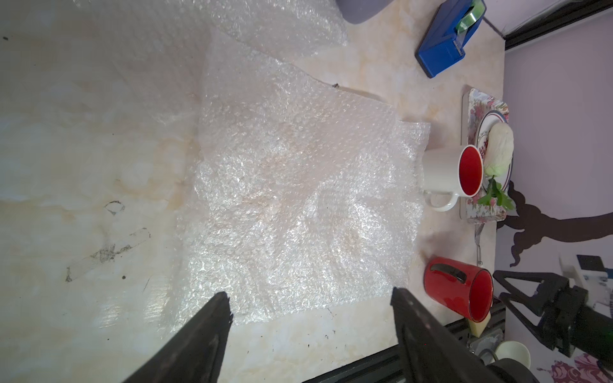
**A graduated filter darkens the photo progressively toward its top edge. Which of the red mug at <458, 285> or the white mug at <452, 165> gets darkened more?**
The white mug.

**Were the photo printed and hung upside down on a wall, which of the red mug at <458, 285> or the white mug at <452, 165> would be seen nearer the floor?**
The white mug.

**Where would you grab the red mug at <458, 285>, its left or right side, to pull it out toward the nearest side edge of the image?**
Right.

